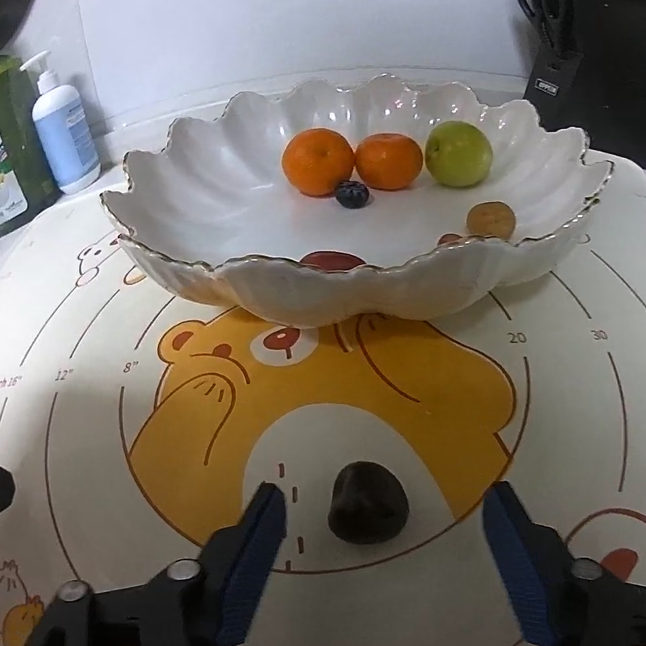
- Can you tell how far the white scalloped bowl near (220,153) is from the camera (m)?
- 0.252 metres
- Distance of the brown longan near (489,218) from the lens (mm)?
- 201 millimetres
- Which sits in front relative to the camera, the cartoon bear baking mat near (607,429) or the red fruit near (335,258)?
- the cartoon bear baking mat
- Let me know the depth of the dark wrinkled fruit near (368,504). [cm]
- 11.9 centimetres
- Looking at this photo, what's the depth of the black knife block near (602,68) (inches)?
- 10.1 inches
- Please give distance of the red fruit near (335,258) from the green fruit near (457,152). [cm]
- 12.8 centimetres
